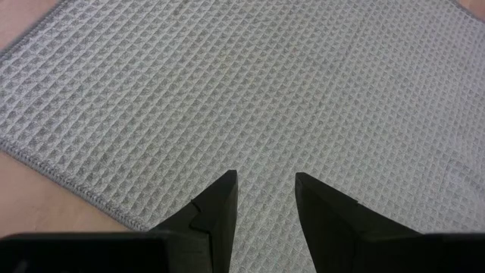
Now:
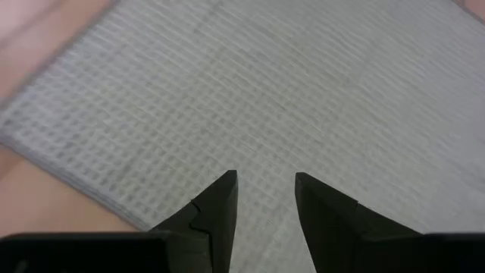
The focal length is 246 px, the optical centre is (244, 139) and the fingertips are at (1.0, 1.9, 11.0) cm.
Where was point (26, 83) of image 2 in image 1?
out of view
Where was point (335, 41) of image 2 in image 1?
[317, 24]
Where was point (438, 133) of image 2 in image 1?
[419, 119]
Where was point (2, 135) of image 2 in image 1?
out of view
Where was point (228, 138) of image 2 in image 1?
[210, 126]
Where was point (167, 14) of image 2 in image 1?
out of view
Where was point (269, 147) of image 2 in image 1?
[252, 135]
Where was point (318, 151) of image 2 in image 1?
[302, 138]
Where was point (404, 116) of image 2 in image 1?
[386, 102]
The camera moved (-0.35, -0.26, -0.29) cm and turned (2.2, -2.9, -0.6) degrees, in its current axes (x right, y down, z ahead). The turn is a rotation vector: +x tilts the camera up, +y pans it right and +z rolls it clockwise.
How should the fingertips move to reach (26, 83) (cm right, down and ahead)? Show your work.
In image 1: out of view, so can't triangulate
Estimated depth ≈ 16.4 cm
Right of the camera ≈ -14.8 cm
Down from the camera ≈ -3.8 cm
From the fingertips = (right, down, depth) - fingertips = (-14.8, -3.8, 16.4) - (1.0, 1.9, 11.0) = (-15.8, -5.7, 5.4) cm
Would closing now pinch that exact spot? no
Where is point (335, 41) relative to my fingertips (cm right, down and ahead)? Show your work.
In image 1: (317, 24)
Lens distortion: small
Corrected for the turn = (317, 24) rotated by (-2.2, 2.9, 0.6) degrees = (331, 34)
Shift in y = 34 - 41 = -7 px, too small to triangulate
Estimated depth ≈ 21.7 cm
Right of the camera = (x - centre x) * depth / focal length = (335 - 244) * 21.7 / 246 = 8.0 cm
Down from the camera = (y - centre y) * depth / focal length = (41 - 139) * 21.7 / 246 = -8.6 cm
From the fingertips = (right, down, depth) - fingertips = (8.0, -8.6, 21.7) - (1.0, 1.9, 11.0) = (7.0, -10.5, 10.7) cm
Would closing now pinch that exact spot? no
